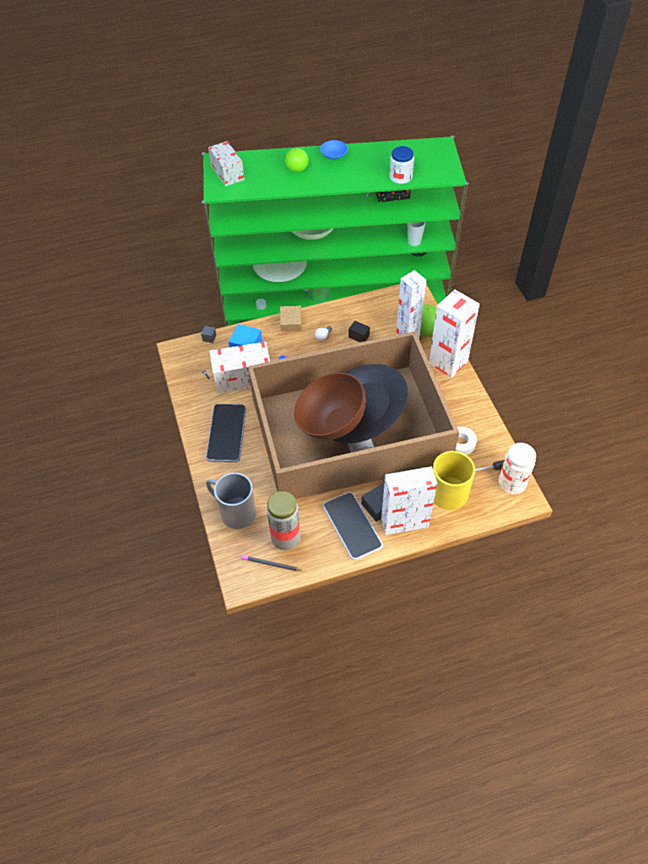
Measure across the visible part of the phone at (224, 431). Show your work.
Real span: about 7.7 cm
Opposite edges: (210, 430), (242, 434)
Apparent span = sqrt((242 - 210)^2 + (434 - 430)^2) = 32 px
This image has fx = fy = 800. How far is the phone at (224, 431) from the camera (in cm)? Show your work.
Distance = focal length * real span / apparent span = 800 * 7.7 / 32 = 192.5 cm
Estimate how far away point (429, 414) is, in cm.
186.0
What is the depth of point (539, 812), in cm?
217.8
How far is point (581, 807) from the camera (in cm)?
218.3
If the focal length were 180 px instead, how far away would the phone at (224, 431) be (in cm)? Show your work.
Distance = focal length * real span / apparent span = 180 * 7.7 / 32 = 43.3 cm
